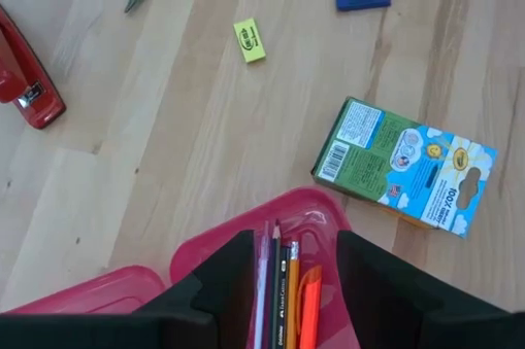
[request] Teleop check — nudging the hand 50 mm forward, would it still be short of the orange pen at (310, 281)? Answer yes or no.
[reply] yes
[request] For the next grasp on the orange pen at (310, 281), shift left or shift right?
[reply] right
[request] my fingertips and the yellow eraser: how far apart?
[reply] 268 mm
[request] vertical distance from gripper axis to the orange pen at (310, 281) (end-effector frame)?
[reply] 97 mm down
